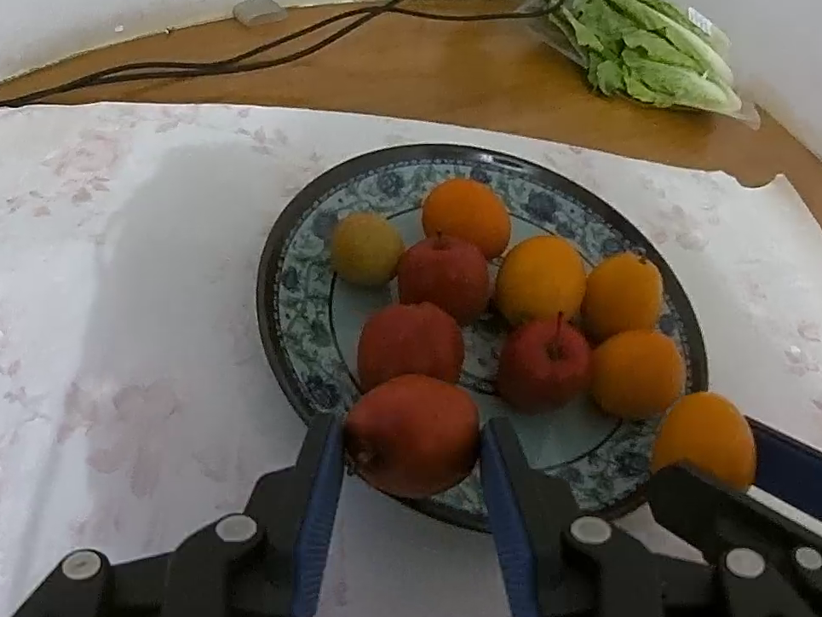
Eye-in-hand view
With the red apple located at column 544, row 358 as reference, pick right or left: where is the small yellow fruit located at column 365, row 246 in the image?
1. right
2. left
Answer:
2
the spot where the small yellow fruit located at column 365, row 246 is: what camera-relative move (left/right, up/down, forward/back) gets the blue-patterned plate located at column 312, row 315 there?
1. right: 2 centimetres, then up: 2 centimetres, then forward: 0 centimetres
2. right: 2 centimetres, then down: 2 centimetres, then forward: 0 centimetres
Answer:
1
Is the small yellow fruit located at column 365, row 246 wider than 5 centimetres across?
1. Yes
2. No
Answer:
2
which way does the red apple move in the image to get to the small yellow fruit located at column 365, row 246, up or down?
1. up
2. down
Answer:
1
